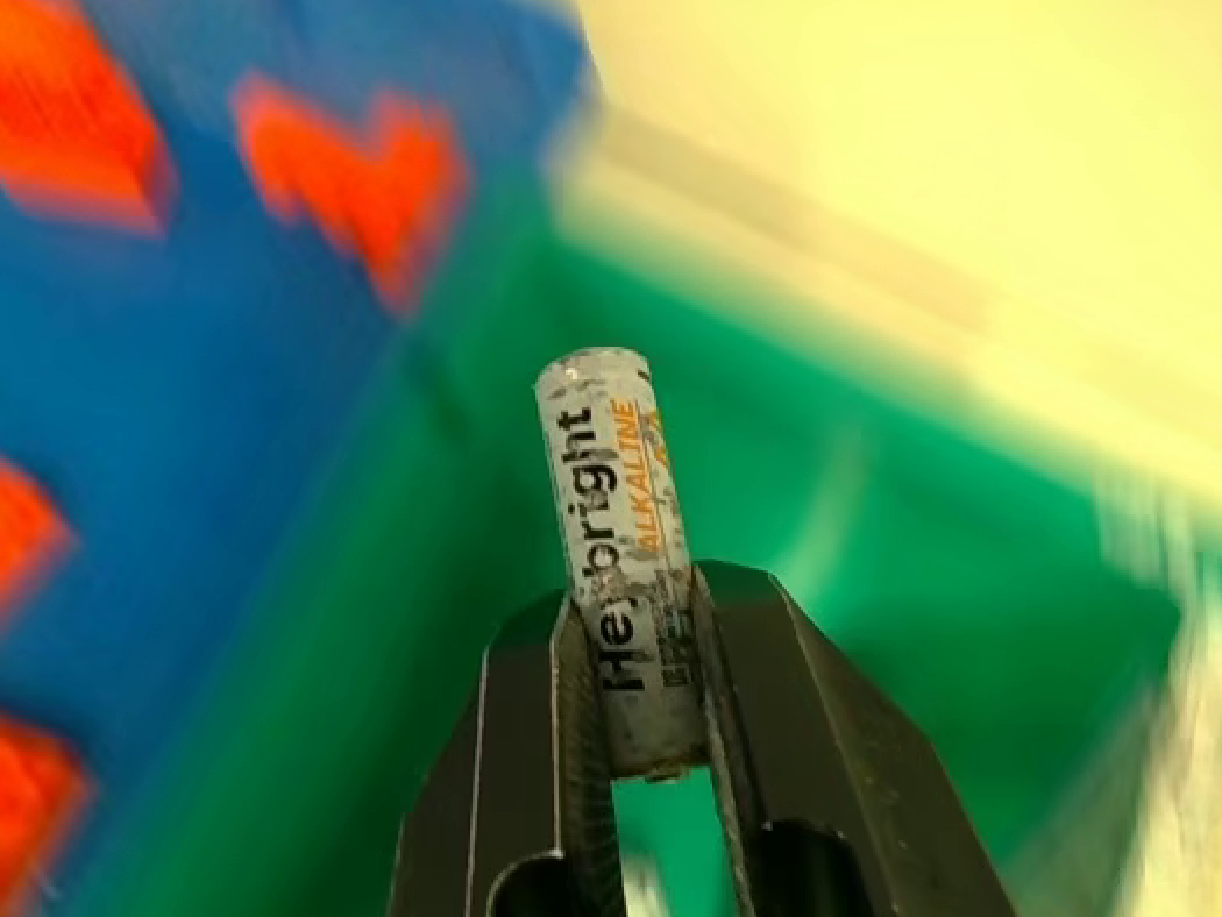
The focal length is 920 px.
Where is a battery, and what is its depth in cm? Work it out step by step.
Pixel: (622, 527)
Endpoints: (589, 349), (667, 774)
Size in the image = sqrt((667 - 589)**2 + (774 - 349)**2) = 432 px
Actual size ~ 4.6 cm
Distance from the camera = focal length * actual size / size in the image = 920 * 4.6 / 432 = 9.8 cm
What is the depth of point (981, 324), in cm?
24.3
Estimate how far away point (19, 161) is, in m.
0.193
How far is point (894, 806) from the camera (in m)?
0.062
